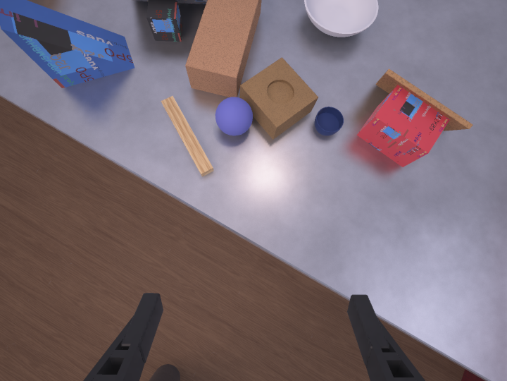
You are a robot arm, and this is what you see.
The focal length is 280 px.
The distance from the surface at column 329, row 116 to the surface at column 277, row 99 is 4 in.
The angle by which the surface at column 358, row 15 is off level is 36 degrees.
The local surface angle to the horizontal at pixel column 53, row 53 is 90 degrees.
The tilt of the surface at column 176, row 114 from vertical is 90 degrees.
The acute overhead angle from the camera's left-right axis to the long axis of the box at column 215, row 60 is 77 degrees.
